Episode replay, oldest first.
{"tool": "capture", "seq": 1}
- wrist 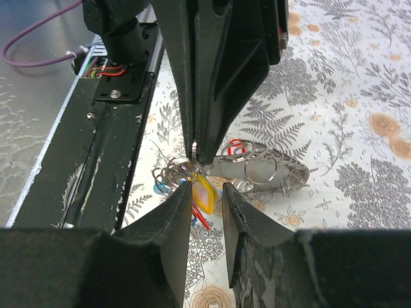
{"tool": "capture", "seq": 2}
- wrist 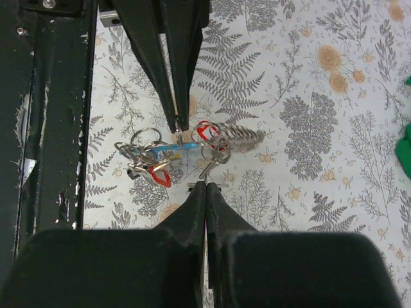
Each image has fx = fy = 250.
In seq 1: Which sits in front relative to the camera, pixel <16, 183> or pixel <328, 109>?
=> pixel <16, 183>
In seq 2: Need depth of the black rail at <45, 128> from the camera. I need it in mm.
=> 297
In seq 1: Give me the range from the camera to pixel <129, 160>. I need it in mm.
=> 328
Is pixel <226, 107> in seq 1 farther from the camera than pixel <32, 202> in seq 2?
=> nope
